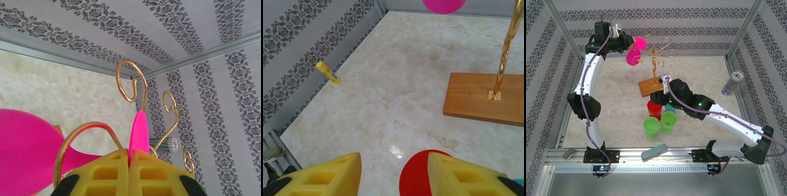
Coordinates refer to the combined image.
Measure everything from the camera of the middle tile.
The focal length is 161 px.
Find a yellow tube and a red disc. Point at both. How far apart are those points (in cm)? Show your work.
Yellow tube: pixel (328, 72), depth ≈ 56.1 cm
Red disc: pixel (416, 177), depth ≈ 20.5 cm
Offset in the image plane ≈ 32.5 cm
Depth offset = 56.1 - 20.5 = 35.6 cm
Straight-line distance = √(offset in the image plane² + depth offset²) = √(32.5² + 35.6²) = 48.2 cm
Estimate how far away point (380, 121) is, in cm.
45.8
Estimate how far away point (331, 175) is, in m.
0.07
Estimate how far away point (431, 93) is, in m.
0.45
